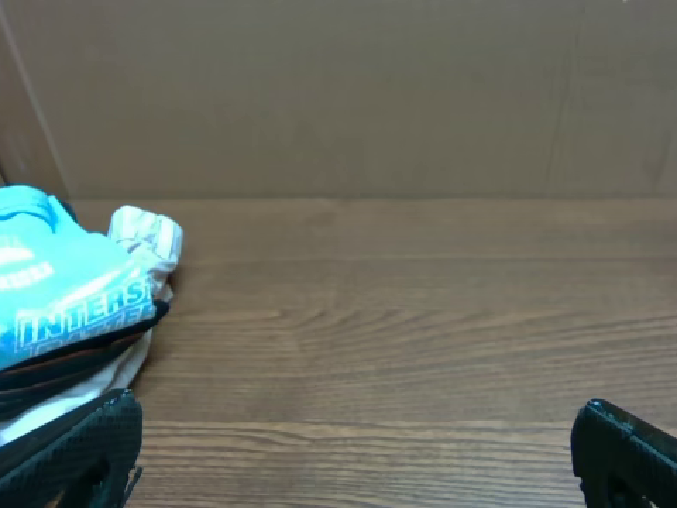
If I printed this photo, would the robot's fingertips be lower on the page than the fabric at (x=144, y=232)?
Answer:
yes
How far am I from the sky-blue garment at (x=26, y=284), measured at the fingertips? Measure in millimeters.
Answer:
244
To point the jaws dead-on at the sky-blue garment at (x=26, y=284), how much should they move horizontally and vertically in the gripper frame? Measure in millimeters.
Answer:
left 186 and down 53
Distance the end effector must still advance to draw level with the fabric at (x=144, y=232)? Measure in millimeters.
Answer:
296
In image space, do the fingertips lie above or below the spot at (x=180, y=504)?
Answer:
above
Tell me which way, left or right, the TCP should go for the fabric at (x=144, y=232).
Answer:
left
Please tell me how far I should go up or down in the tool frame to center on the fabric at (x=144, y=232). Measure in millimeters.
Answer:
down 85
